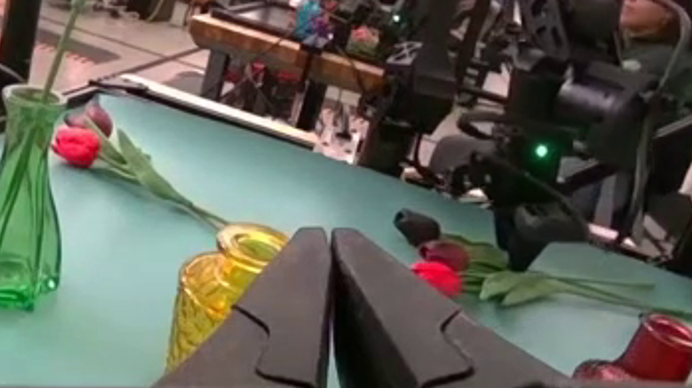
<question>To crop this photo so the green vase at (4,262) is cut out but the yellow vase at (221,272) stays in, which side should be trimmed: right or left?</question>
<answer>left</answer>
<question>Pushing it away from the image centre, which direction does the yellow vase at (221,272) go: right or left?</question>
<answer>left</answer>
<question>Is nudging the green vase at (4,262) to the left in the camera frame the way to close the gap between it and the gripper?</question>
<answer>no</answer>
